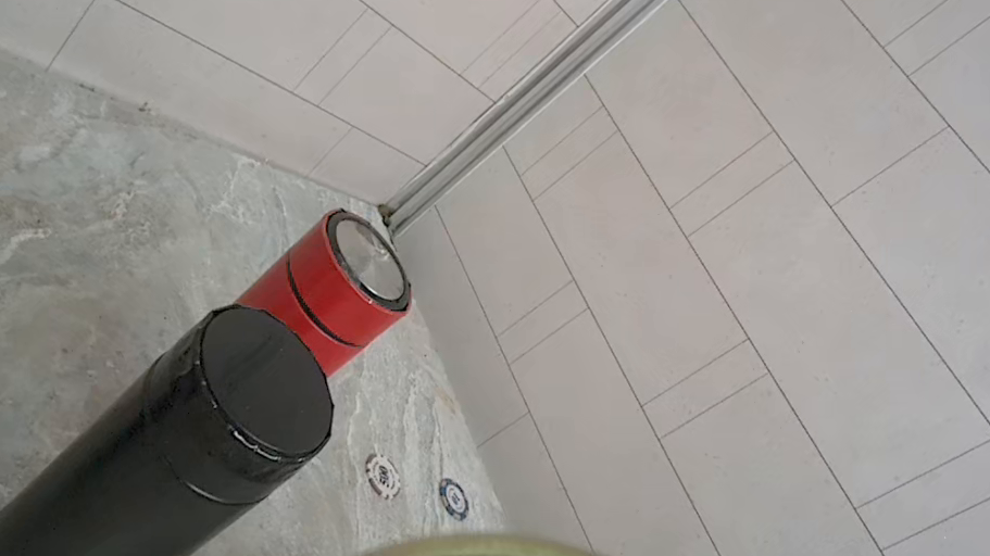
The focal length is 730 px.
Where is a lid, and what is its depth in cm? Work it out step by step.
Position in the image: (267, 382)
Edges: (214, 314), (317, 450)
Apparent size = sqrt((317 - 214)^2 + (450 - 314)^2) = 171 px
True size: about 5.9 cm
Distance = focal length * true size / apparent size = 730 * 5.9 / 171 = 25.2 cm
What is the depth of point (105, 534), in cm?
26.8
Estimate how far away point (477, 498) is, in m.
0.74
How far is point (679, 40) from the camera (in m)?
0.82
